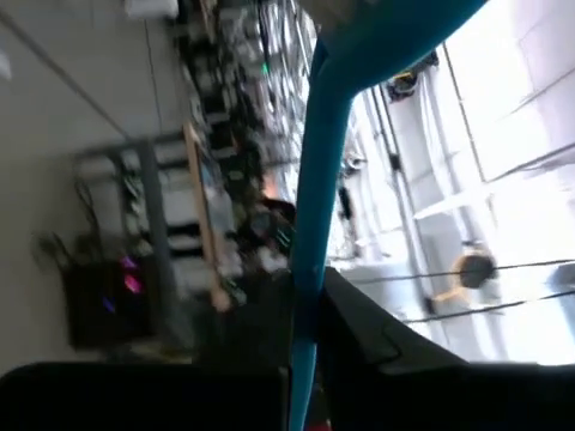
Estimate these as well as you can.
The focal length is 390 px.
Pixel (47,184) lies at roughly 211.3 centimetres from the camera.
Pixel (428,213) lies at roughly 371.8 centimetres from the camera.
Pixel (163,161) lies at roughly 286.1 centimetres from the camera.
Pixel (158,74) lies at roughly 463.6 centimetres from the camera.
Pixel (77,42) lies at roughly 284.1 centimetres from the camera.
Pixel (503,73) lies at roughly 347.6 centimetres from the camera.
